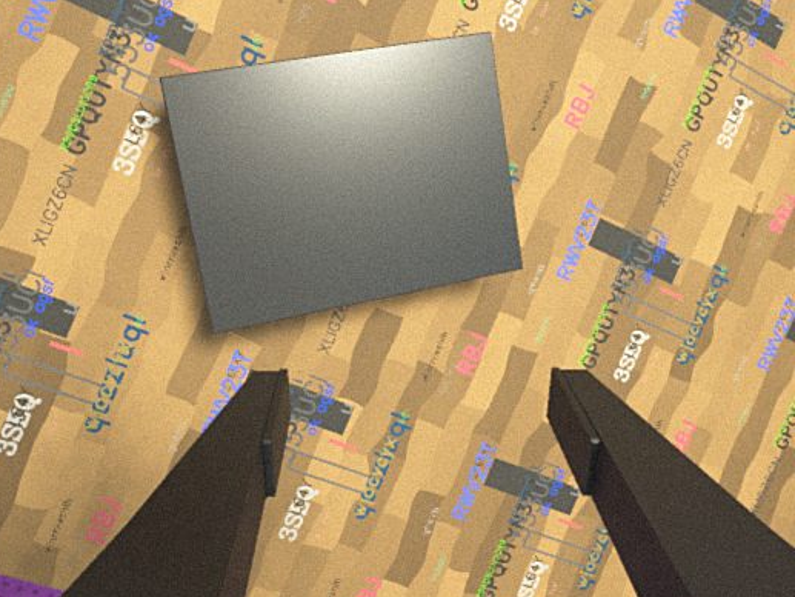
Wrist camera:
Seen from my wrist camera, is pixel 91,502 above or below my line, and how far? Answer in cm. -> down 17.5 cm
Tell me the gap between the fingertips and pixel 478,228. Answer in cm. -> 20.3 cm
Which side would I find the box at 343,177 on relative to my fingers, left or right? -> left
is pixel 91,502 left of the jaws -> yes
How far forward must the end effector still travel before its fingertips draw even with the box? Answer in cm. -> 18.8 cm
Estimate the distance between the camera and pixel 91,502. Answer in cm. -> 34.4 cm
